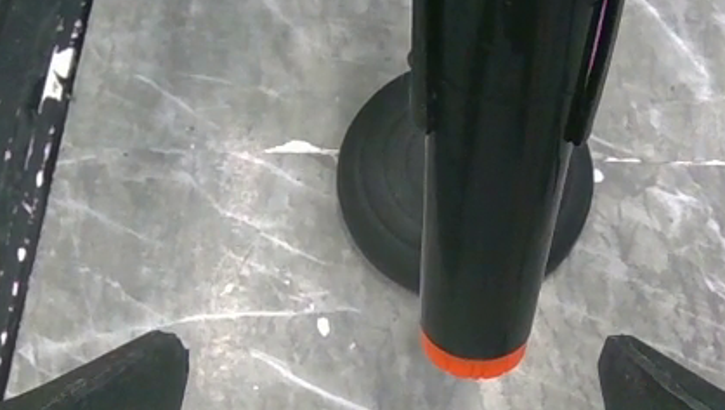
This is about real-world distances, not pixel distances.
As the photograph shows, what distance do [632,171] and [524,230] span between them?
0.19 m

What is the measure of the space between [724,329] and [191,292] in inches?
9.16

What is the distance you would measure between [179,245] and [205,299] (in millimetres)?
29

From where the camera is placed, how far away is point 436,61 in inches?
6.21

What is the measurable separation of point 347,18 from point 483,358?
0.23 meters

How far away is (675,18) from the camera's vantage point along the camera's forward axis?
377mm

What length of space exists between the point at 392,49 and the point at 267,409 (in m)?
0.18

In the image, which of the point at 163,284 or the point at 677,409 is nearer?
the point at 677,409

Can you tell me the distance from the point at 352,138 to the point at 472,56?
0.670ft

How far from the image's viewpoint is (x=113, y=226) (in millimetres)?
353

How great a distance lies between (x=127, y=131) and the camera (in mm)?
373

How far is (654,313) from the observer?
31.6 centimetres

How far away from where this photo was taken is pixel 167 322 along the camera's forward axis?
0.33 metres

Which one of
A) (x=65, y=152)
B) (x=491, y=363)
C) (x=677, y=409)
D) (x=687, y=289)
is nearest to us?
(x=677, y=409)

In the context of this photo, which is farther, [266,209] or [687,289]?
[266,209]

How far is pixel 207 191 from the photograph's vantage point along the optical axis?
14.03 inches

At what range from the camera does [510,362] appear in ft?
0.69

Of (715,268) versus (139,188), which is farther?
(139,188)

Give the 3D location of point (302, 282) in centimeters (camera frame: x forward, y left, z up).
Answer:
(33.4, 2.6, -3.5)

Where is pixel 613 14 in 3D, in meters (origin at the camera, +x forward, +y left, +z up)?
(0.149, -0.050, 0.038)

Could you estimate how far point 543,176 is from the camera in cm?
16.8

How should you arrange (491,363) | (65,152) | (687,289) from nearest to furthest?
(491,363) < (687,289) < (65,152)

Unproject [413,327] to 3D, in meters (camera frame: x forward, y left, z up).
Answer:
(0.322, -0.022, -0.053)
